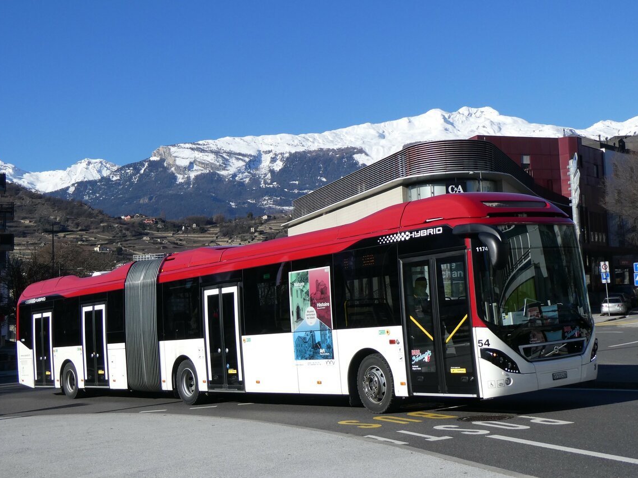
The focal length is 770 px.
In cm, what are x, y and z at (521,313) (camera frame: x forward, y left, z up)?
(1056, -278, -103)

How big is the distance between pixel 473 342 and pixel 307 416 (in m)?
3.61

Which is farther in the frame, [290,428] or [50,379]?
[50,379]

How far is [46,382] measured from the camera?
2247 centimetres

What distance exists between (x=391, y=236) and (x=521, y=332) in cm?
255

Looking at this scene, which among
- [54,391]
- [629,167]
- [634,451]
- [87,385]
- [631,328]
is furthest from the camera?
[629,167]

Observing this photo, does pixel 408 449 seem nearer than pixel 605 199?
Yes

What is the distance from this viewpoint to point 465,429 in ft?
32.6

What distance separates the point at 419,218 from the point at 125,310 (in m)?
10.0

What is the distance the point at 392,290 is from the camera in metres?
11.8

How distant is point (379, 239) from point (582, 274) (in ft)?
10.1

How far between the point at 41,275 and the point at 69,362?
1764 inches

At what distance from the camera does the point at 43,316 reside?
22762 millimetres

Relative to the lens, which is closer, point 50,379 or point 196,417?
point 196,417

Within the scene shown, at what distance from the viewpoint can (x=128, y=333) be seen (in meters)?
18.9

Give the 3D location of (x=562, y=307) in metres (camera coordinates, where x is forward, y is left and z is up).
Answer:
(10.94, -3.46, -0.97)

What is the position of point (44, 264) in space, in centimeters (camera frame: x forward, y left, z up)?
(6604, 2369, -223)

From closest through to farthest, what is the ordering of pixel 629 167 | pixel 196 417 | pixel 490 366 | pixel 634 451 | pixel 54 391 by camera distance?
1. pixel 634 451
2. pixel 490 366
3. pixel 196 417
4. pixel 54 391
5. pixel 629 167

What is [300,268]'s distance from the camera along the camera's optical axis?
45.2 feet

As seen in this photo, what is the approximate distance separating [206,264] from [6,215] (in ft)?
174

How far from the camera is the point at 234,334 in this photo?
50.8 feet

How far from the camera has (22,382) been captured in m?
23.9

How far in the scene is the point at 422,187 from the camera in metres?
44.9
